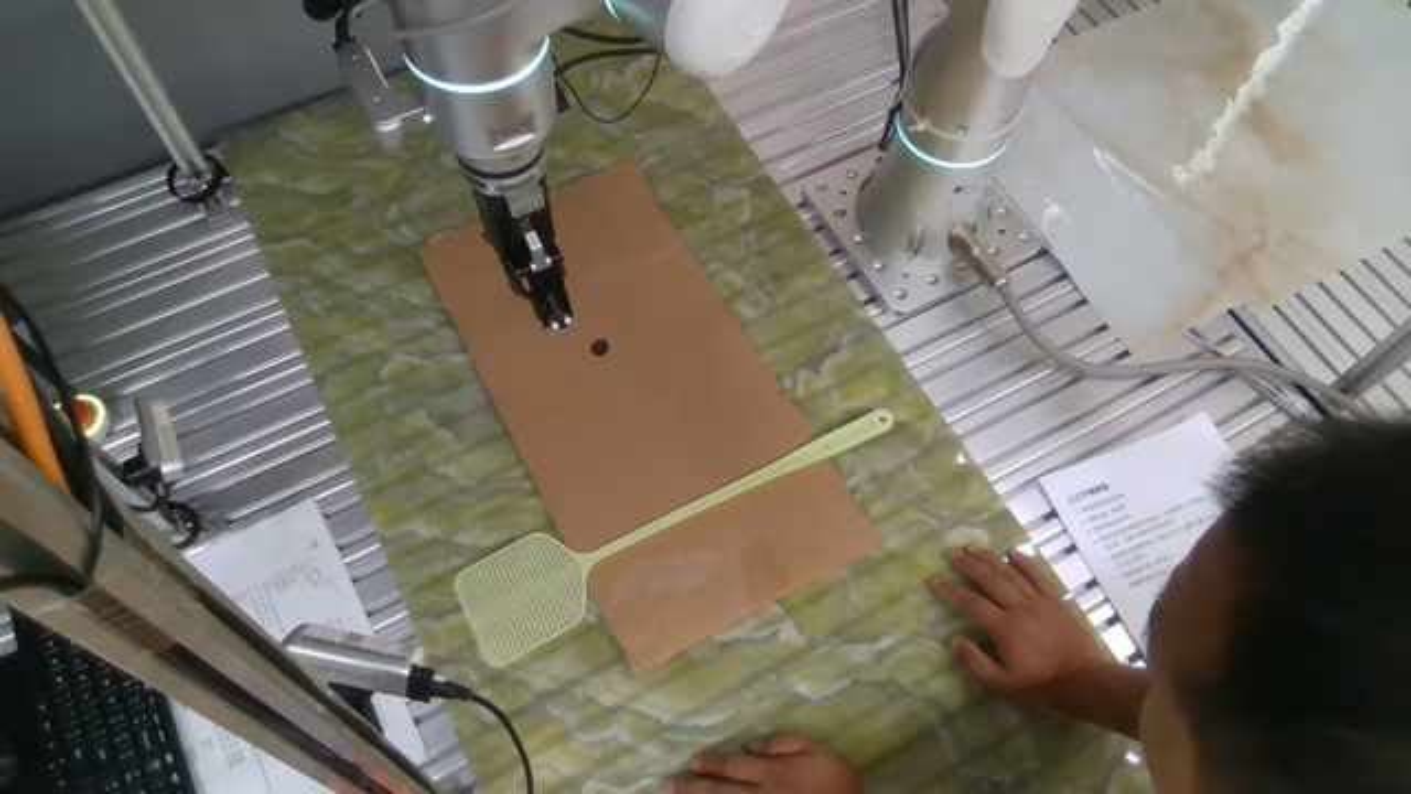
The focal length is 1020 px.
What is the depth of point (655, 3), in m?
0.626
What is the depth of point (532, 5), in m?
0.654
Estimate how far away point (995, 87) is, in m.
0.988
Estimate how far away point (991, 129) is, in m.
1.043
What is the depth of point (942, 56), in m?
0.990
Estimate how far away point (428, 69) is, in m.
0.676
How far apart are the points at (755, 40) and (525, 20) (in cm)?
15.0
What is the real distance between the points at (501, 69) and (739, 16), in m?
0.164
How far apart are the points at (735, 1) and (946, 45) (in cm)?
43.1
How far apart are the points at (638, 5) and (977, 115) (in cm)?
49.9
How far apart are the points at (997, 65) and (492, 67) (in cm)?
51.6
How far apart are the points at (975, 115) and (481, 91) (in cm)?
54.5
